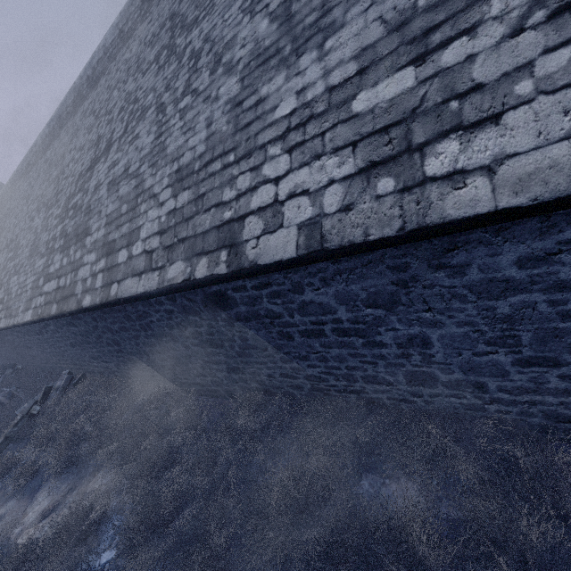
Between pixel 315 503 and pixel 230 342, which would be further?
pixel 230 342

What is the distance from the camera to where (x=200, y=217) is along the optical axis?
3.84 metres

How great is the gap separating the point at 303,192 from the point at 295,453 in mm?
3539

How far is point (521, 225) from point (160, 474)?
580 cm

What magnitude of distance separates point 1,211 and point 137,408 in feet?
61.0

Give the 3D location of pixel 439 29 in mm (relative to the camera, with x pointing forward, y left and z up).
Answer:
(2273, -1226, 2035)

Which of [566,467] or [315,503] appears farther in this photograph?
[315,503]

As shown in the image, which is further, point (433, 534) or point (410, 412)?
point (410, 412)

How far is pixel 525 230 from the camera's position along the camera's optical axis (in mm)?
1982

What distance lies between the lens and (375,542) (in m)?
2.71

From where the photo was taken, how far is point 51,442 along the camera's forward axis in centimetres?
686

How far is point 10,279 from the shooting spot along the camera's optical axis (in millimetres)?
10938

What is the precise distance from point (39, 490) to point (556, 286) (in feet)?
31.3

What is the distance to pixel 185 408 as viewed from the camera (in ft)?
20.0

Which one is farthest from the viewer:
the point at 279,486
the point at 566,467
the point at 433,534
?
the point at 279,486

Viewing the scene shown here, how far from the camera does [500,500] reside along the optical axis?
2562mm

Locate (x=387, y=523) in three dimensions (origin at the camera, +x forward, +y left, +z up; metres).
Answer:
(2.79, -1.00, -2.32)

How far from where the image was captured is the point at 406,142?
227cm

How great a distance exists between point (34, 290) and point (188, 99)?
299 inches

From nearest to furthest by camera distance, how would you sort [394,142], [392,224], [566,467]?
[392,224] < [394,142] < [566,467]

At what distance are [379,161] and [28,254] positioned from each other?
12622 millimetres

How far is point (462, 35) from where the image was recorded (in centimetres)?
215

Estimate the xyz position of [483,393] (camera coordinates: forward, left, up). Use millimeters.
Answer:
(2988, -2068, -1135)
